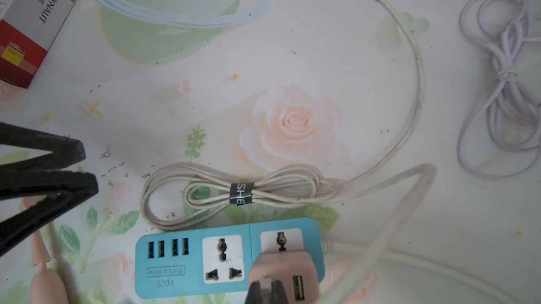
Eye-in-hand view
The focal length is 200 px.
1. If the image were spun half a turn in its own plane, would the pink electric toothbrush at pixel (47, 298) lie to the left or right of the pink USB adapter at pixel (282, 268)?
right
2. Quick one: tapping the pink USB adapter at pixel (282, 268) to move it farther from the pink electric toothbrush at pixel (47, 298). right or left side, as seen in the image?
left
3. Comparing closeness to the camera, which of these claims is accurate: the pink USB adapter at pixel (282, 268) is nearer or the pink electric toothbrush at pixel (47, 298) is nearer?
the pink USB adapter is nearer
